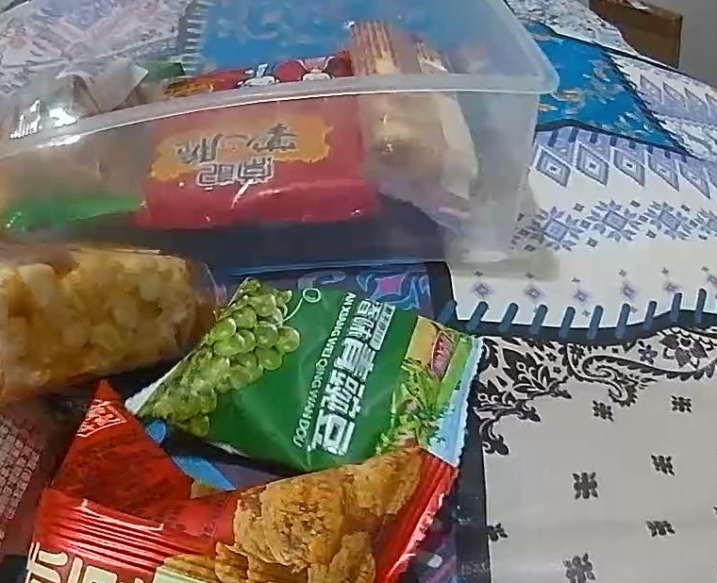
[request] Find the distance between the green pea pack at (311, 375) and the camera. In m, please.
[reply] 0.137
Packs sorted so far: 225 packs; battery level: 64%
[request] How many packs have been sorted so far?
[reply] 225 packs
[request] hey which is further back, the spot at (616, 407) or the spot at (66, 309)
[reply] spot at (616, 407)
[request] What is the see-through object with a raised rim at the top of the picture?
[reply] A clear plastic container
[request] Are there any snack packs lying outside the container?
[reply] Yes, some snack packs are lying on the patterned cloth outside it.
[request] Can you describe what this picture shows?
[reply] Several colorful snack packs lie on a patterned cloth in front of a clear plastic container holding more packs.
